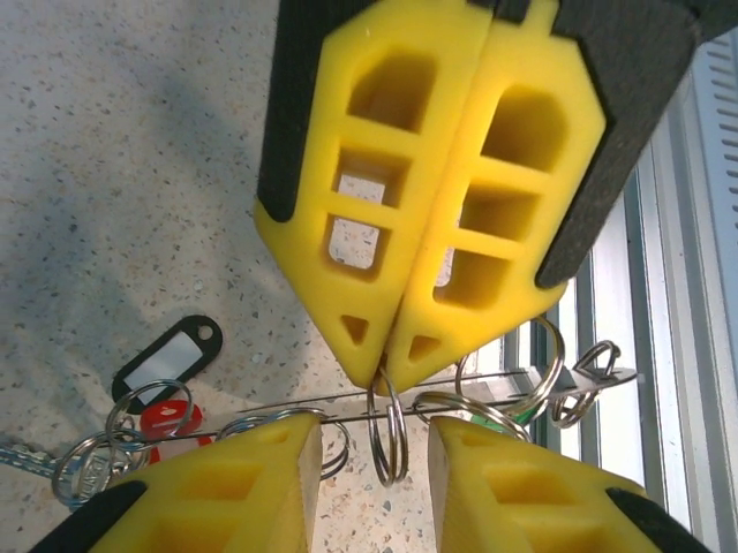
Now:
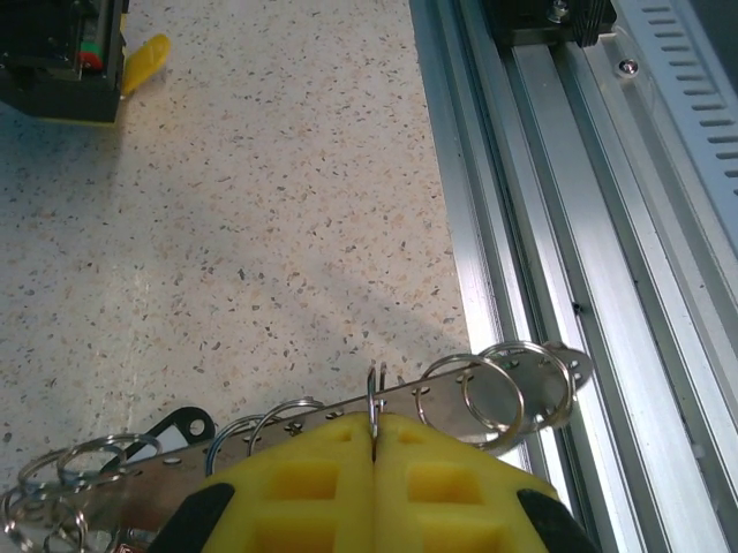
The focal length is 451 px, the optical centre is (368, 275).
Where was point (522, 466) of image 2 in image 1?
[502, 356]
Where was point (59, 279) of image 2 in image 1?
[134, 107]
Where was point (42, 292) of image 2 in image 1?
[117, 113]
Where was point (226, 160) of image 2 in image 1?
hidden
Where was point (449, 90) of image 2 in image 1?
hidden
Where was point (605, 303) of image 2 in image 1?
[601, 249]
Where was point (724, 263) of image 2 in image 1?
[704, 242]
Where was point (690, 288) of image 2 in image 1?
[671, 255]
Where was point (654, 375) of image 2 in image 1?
[624, 313]
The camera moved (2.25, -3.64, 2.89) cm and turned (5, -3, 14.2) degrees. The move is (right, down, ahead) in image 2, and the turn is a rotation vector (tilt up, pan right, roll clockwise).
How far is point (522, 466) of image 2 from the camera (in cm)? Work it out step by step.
Same point in image 1: (502, 356)
Lens distortion: small
Without the rotation = (502, 356) rotated by (-5, 3, -14.2) degrees = (552, 359)
Disparity in y = 359 - 466 = -107 px
Pixels from centre = 359 - 275 = 84 px
Depth = (focal length * move down - pixels from centre * move ahead) / disparity = (451 * (-3.64) - 84 * 2.89) / (-107) = (-1641.64 - 242.76) / (-107) = -1884.4 / (-107) = 17.6 cm
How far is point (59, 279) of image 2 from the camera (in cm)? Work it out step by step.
Same point in image 1: (134, 107)
Lens distortion: small
Without the rotation = (134, 107) rotated by (-5, 3, -14.2) degrees = (140, 210)
Disparity in x = 140 - 59 = 81 px
Pixels from centre = 140 - 368 = -228 px
Depth = (focal length * move right - pixels from centre * move ahead) / disparity = (451 * 2.25 - (-228) * 2.89) / 81 = (1014.75 - (-658.92)) / 81 = 1673.67 / 81 = 20.7 cm
